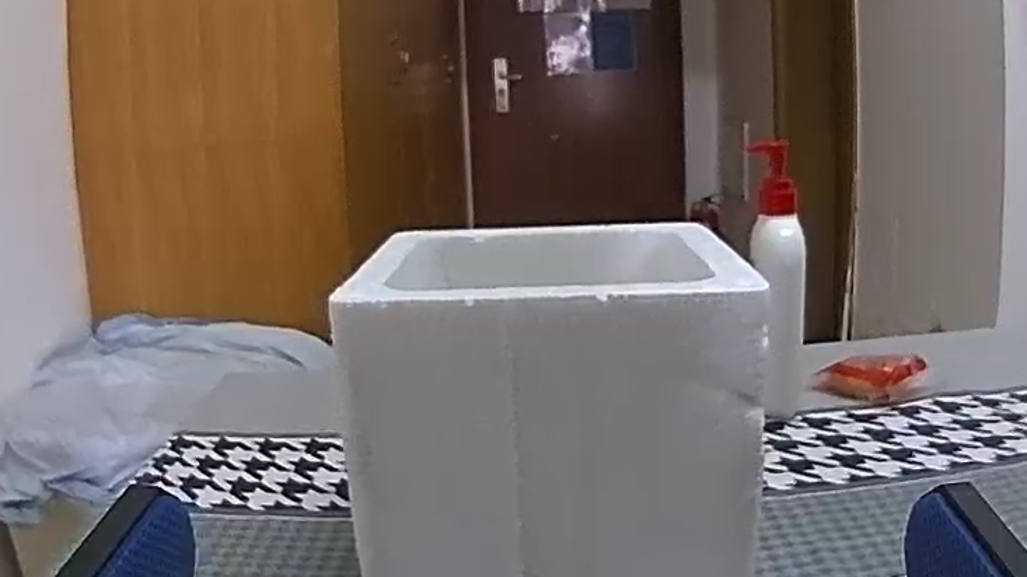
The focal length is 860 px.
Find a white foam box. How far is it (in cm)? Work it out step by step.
Location: (552, 398)
Edges: (346, 437), (761, 421)
Size in pixels = √((761 - 346)² + (437 - 421)²) = 415 px
Physical size ≈ 17.4 cm
Distance = focal length × physical size / size in pixels = 860 × 17.4 / 415 = 36.1 cm
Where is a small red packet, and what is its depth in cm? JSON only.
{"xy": [863, 378], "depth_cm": 63.5}
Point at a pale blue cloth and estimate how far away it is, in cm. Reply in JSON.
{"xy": [101, 404], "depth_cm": 131.8}
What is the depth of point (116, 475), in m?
1.166
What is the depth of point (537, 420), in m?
0.347
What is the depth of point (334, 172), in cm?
161.7
